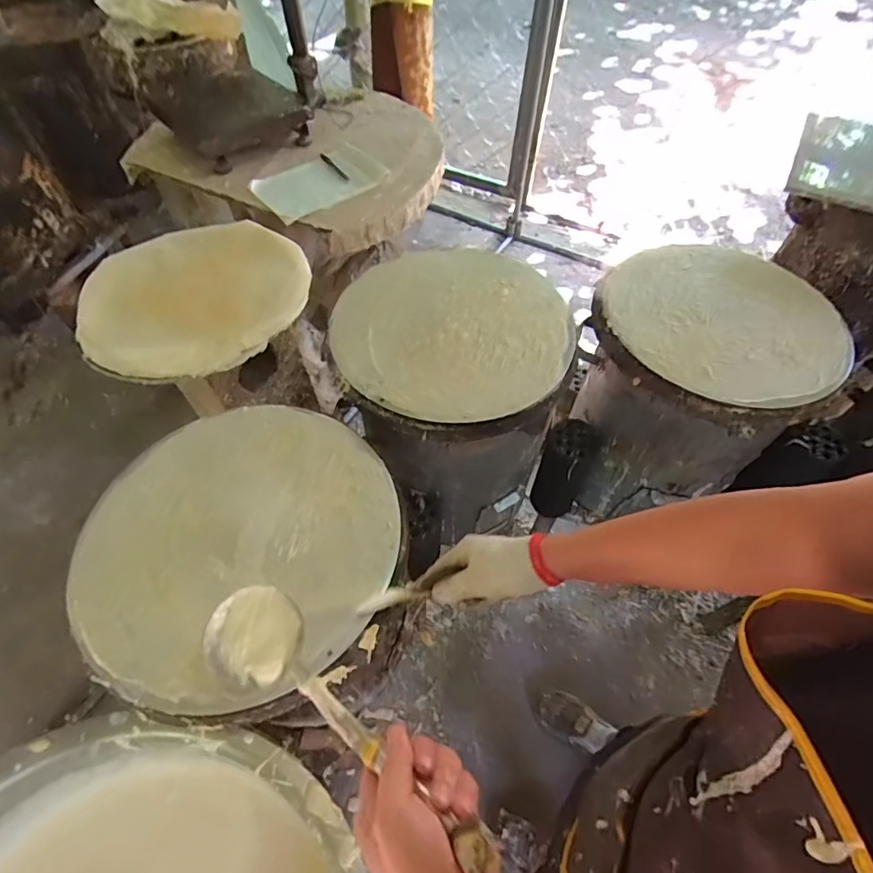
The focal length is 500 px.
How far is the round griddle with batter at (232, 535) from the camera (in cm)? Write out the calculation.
Edge pixels: (69, 563), (397, 563)
Actual size ≈ 40.5 cm
Apparent size = 397 − 69 = 328 px
Distance = focal length × actual size / apparent size = 500 × 40.5 / 328 = 61.7 cm
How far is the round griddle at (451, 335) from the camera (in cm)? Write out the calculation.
Edge pixels: (328, 335), (575, 335)
Actual size ≈ 39.3 cm
Apparent size = 575 − 328 = 247 px
Distance = focal length × actual size / apparent size = 500 × 39.3 / 247 = 79.6 cm
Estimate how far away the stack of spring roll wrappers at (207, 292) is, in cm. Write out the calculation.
Edge pixels: (76, 322), (310, 285)
Actual size ≈ 41.2 cm
Apparent size = √((310 − 76)² + (322 − 285)²) = 237 px
Distance = focal length × actual size / apparent size = 500 × 41.2 / 237 = 86.9 cm
